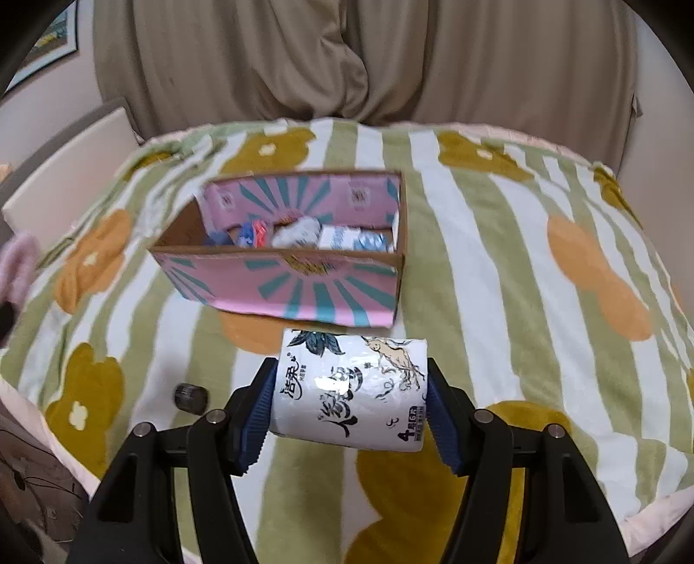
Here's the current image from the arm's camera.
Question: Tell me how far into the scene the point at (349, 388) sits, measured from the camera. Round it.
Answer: 9 cm

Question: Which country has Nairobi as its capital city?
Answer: Nairobi is the capital of Kenya.

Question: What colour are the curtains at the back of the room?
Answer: Brownish beige

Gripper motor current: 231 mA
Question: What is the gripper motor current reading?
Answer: 231 mA

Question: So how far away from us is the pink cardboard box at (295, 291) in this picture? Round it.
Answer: 27 cm

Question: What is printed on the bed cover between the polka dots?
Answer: There are no polka dots; it has stripes and large flowers.

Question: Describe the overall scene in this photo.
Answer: A black two-fingered gripper holds a white package with dark printed writing and drawings above a bed. The bed has a striped, flower-patterned cover, and an open box with several items inside sits on it. Closed curtains hang behind the bed.

